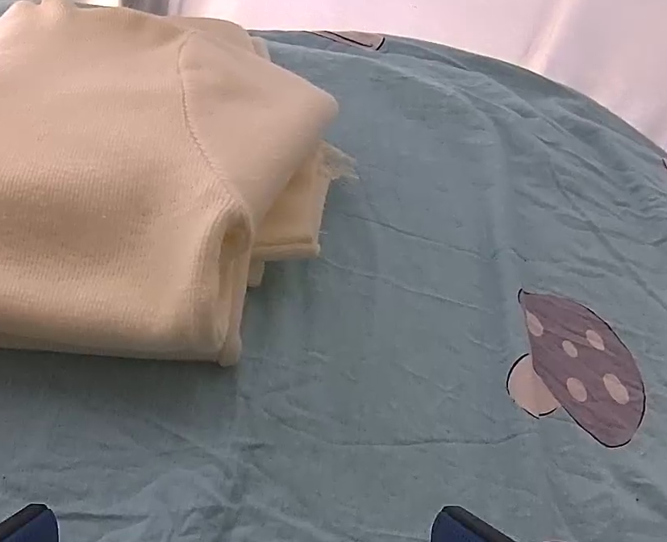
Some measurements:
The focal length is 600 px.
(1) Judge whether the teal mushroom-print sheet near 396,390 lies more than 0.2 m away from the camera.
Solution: yes
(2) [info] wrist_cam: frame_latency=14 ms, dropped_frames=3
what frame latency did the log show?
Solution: 14 ms
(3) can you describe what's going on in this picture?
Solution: a cream knit piece of clothing sits folded on a blue-green cloth with a mushroom pattern. the cloth is a bit wrinkled, and the dark tips of a gripper poke in at the bottom edge. there's something pale and shiny behind it at the top.
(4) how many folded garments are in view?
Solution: there's one folded garment.
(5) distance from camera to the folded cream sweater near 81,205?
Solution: around 0.238 m
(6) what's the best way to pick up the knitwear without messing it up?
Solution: support it from underneath and keep the layers together
